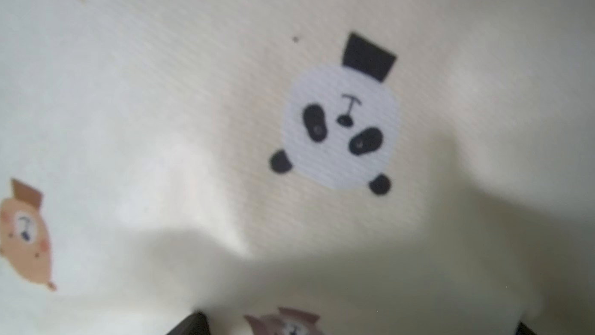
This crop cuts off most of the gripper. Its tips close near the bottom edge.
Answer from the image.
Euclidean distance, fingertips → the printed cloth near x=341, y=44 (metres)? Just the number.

0.082

